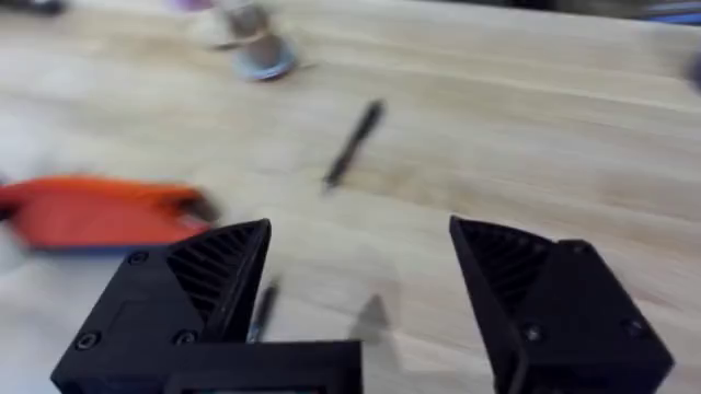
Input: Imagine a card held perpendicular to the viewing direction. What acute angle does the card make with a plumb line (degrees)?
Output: 65
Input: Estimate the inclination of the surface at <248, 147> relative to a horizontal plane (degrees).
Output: 0
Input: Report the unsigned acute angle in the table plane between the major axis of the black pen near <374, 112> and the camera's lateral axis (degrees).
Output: 60
